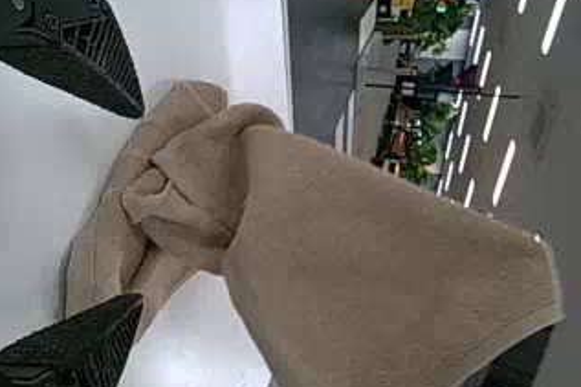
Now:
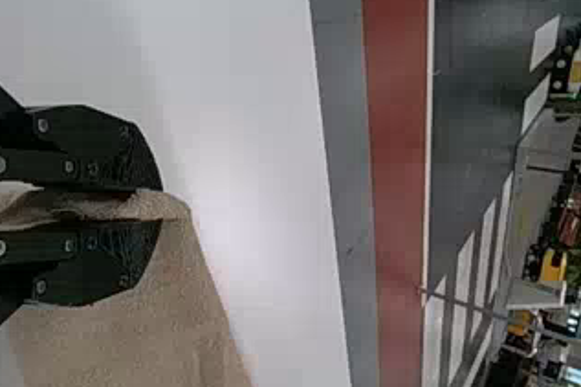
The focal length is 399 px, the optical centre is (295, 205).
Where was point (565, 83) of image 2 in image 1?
[389, 7]
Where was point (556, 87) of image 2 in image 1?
[382, 11]
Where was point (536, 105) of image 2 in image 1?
[367, 28]
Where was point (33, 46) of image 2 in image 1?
out of view
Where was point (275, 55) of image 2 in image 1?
out of view
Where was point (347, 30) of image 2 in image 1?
out of view
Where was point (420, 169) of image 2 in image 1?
hidden
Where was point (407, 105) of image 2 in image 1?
hidden
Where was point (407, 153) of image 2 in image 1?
hidden
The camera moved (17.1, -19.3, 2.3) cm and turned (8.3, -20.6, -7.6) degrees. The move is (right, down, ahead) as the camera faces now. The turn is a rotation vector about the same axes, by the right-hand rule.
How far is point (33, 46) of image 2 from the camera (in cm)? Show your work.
Match in image 1: out of view, so can't triangulate
Estimated depth ~ 24.1 cm
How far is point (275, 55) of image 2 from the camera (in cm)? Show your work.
Match in image 1: out of view, so can't triangulate
Estimated depth ~ 40.7 cm
